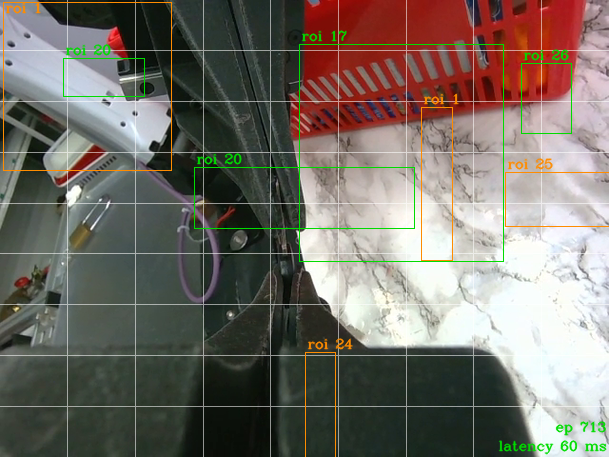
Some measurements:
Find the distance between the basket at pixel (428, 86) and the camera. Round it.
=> 14 inches.
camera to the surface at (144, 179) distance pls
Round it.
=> 29 inches.
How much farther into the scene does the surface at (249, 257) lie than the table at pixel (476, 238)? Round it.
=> 6 inches.
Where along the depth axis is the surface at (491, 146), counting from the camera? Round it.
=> 14 inches.
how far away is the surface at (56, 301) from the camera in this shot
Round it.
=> 29 inches.
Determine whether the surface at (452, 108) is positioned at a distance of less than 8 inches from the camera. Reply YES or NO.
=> NO.
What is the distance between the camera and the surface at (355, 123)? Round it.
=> 18 inches.
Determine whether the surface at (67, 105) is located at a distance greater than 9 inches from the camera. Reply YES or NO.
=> YES.
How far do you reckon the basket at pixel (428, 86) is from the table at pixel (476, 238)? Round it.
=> 6 inches.
